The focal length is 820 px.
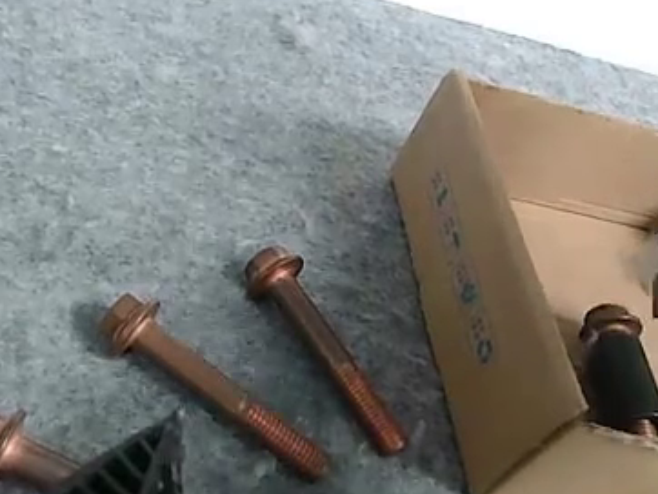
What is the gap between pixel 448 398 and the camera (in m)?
0.274

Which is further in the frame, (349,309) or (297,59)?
(297,59)

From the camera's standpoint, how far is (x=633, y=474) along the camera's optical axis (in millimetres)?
242

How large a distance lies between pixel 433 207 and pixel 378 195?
0.044m

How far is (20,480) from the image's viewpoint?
19.2 centimetres

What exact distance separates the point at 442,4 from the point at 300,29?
11.8cm

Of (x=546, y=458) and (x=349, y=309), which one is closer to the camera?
(x=546, y=458)

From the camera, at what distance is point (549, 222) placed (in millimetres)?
380

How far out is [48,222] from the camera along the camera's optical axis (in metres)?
0.267

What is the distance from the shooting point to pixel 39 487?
19.3cm

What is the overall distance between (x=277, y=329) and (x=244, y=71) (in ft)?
0.519

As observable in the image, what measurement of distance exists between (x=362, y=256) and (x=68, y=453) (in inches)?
5.73

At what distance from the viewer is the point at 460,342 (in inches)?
10.79

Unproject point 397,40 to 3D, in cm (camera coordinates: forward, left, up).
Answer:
(46.4, -3.6, 11.2)

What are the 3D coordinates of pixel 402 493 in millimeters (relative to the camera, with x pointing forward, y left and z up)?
(240, -22, -72)

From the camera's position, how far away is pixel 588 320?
301 mm

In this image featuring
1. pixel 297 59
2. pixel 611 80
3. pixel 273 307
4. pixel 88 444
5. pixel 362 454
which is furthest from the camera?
pixel 611 80

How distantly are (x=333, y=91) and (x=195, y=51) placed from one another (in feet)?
0.224

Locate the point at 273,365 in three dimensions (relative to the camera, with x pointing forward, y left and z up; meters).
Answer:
(0.258, 0.017, -0.038)

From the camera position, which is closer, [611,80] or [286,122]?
[286,122]

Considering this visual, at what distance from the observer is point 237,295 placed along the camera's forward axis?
0.275m

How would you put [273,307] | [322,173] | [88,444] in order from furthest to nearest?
[322,173]
[273,307]
[88,444]

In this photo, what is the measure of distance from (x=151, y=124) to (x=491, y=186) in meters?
0.137
